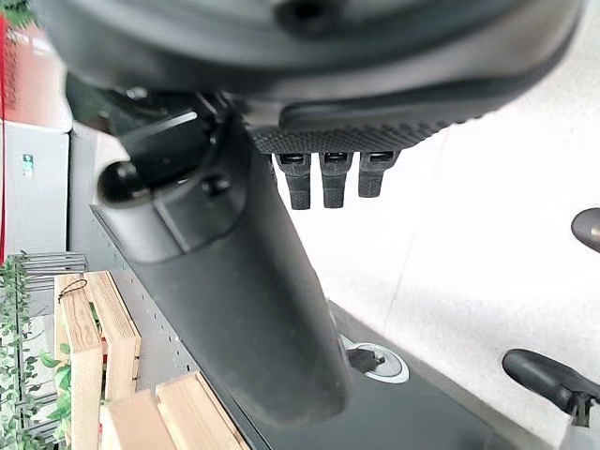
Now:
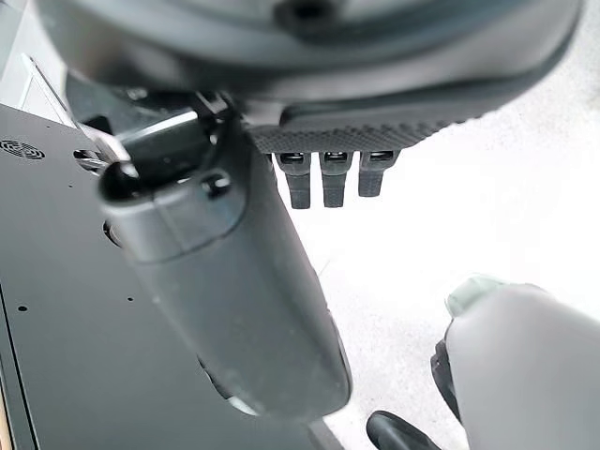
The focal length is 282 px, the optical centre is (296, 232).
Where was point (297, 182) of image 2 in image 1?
on the gripper
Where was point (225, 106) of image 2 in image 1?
on the gripper
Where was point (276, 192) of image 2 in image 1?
on the gripper
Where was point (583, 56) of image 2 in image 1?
out of view
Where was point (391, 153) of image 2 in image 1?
on the gripper
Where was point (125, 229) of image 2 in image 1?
on the gripper
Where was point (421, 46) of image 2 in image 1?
on the gripper
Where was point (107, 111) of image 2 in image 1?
on the gripper
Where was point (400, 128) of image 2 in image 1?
on the gripper
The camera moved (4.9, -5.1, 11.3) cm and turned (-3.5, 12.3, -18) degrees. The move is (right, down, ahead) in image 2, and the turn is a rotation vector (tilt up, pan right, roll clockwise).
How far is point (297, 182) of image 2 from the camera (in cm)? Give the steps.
Same point in image 1: it moves with the camera, so can't triangulate
Depth by eye ≈ 15.3 cm
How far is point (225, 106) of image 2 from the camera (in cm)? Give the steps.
Same point in image 1: it moves with the camera, so can't triangulate
Depth by eye ≈ 5.3 cm
